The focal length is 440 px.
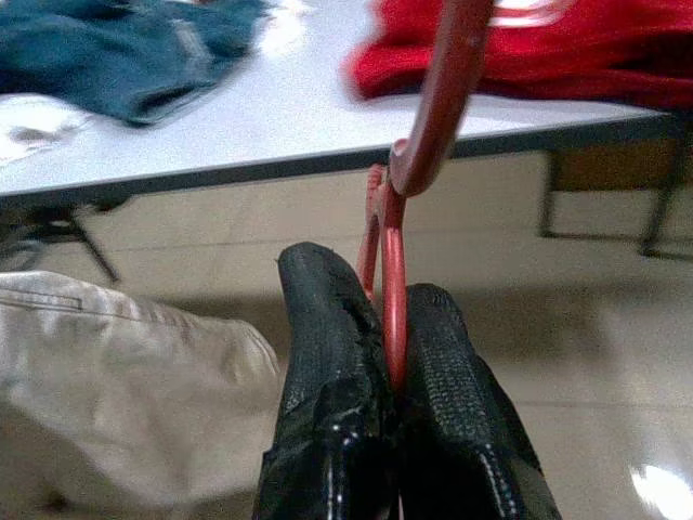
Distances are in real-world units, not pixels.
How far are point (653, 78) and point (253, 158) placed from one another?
9.72 inches

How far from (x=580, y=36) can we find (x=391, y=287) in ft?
0.880

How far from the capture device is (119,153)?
355 mm

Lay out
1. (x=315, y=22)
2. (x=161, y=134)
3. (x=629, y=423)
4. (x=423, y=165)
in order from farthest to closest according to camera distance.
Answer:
(x=629, y=423)
(x=315, y=22)
(x=161, y=134)
(x=423, y=165)

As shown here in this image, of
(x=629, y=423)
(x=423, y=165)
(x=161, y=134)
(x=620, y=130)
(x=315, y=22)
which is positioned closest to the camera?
(x=423, y=165)

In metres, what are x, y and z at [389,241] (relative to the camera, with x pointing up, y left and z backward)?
(0.003, -0.008, -0.086)

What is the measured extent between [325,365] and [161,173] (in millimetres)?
298

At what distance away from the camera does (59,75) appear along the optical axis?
1.409ft

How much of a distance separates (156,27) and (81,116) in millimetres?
124

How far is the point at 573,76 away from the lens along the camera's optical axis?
26.9 centimetres

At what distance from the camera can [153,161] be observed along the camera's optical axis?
13.21 inches

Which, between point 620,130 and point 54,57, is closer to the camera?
point 620,130

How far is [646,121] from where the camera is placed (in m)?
0.252

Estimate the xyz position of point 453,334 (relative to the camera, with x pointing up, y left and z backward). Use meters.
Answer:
(-0.012, -0.017, -0.069)

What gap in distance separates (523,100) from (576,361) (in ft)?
2.458

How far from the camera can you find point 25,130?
39.7 centimetres

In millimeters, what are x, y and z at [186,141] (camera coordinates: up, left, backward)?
(92, 129, -354)

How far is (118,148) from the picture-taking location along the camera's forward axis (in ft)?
1.182

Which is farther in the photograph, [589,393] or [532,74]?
[589,393]

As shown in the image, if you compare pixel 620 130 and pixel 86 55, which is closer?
pixel 620 130

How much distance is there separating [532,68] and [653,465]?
783 millimetres

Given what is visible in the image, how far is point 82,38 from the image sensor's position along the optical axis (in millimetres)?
426

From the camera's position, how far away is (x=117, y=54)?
1.411 feet
